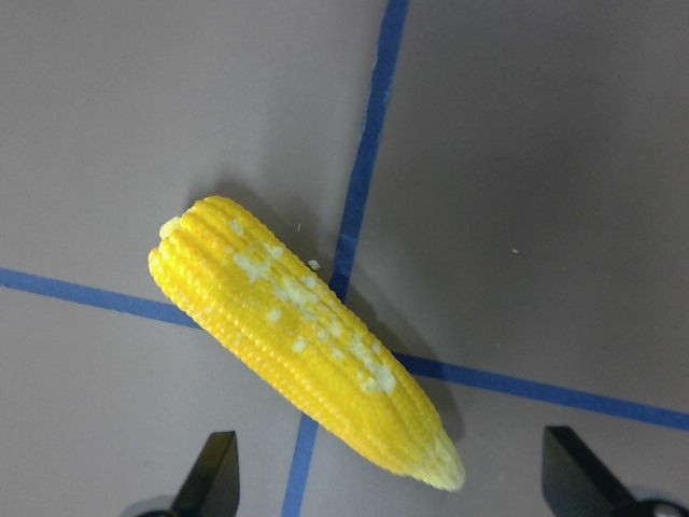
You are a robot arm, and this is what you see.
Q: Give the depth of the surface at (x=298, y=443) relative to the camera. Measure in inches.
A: 10.9in
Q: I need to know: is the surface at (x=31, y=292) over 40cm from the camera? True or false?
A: False
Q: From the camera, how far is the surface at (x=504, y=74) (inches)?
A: 9.0in
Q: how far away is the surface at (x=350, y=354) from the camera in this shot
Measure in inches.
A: 8.7in
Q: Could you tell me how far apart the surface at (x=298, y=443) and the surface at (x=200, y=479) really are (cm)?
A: 16.6cm
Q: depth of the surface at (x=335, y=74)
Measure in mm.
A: 231mm
